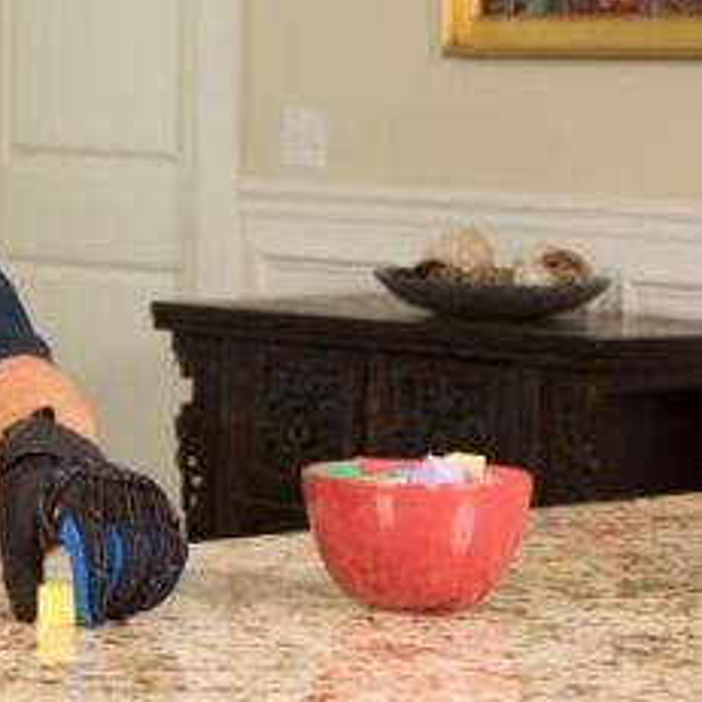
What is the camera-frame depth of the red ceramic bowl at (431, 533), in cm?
255.2
